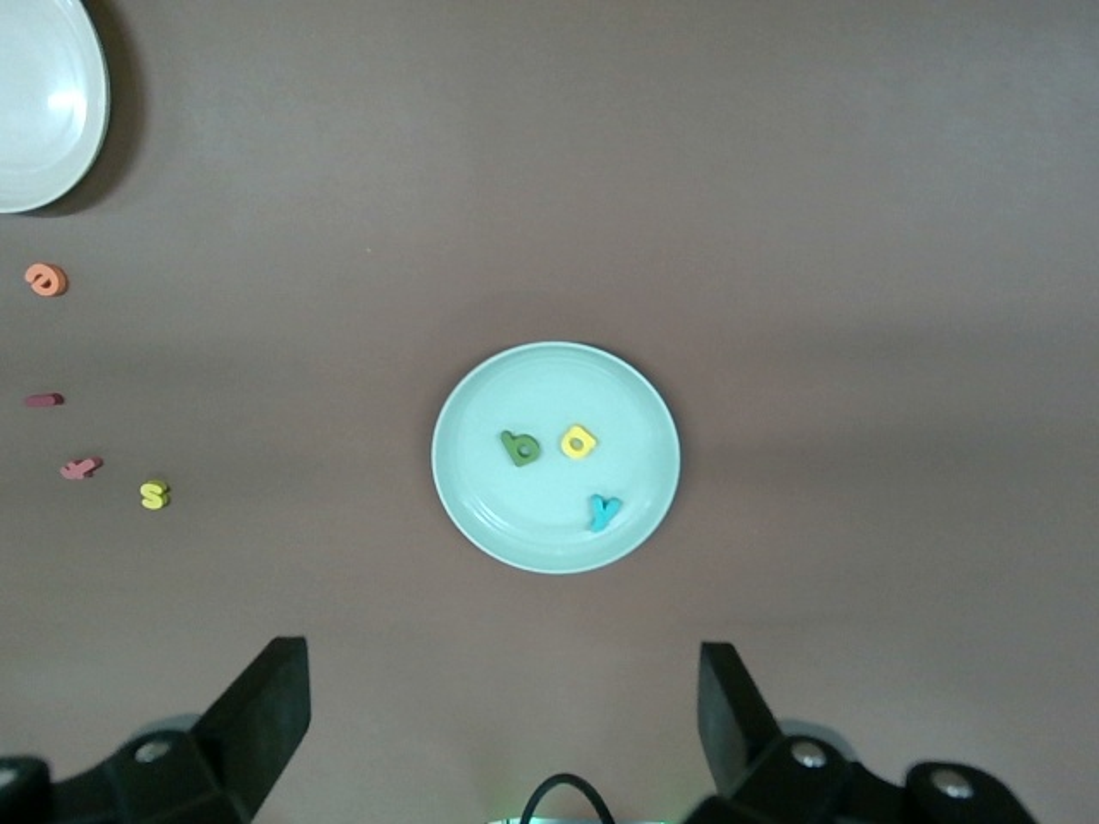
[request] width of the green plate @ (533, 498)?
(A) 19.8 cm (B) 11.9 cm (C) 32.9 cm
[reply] A
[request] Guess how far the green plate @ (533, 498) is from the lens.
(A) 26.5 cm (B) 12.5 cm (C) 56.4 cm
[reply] C
